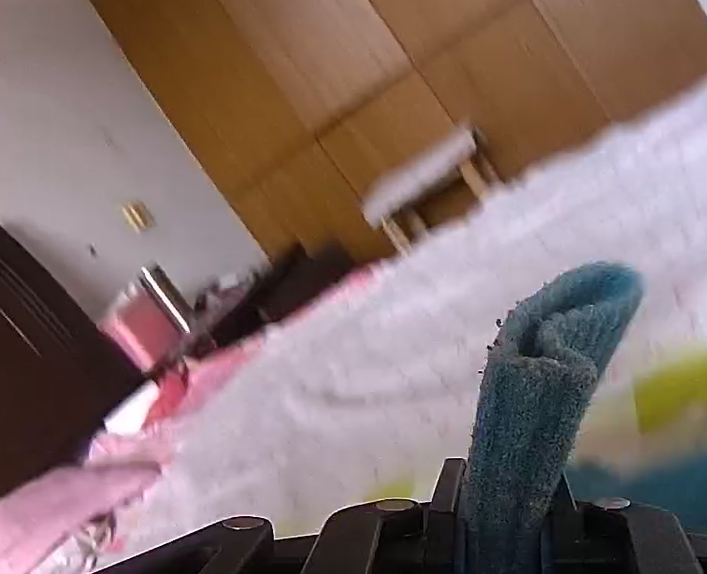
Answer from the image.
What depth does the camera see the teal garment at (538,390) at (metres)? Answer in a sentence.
The teal garment at (538,390) has a depth from the camera of 0.09 meters.
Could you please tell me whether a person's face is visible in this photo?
No, there is no face visible in the photo.
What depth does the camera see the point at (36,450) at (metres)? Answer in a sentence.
Along the camera's viewing axis, the point at (36,450) is 1.26 meters out.
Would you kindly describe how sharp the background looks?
The background looks soft and blurry, with little fine detail visible.
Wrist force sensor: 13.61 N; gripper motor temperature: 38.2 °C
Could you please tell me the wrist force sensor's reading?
The wrist force sensor reads 13.61 N.
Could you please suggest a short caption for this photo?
Gripper holding folded fabric in a bedroom
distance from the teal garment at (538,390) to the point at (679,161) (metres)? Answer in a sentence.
The vector from the teal garment at (538,390) to the point at (679,161) has a length of 0.66 meters.
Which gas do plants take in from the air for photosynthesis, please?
Carbon dioxide
